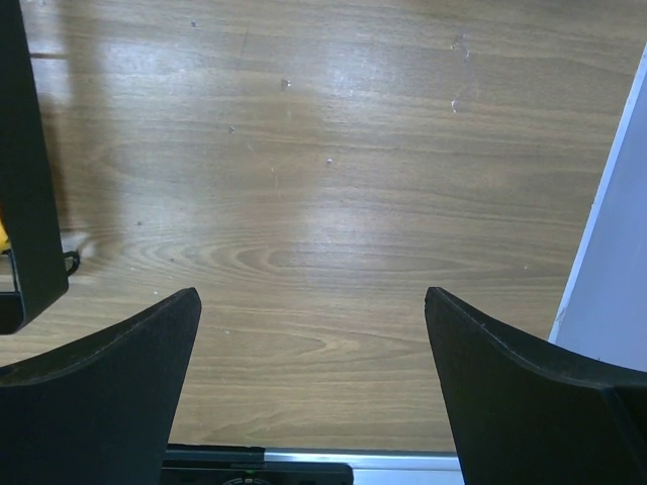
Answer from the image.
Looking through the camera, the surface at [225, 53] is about 0.26 metres away.
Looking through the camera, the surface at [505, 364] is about 0.08 metres away.
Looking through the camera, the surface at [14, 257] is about 0.22 metres away.
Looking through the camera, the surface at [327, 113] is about 0.27 metres away.
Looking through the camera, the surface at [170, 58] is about 0.26 metres away.
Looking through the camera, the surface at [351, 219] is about 0.30 metres away.
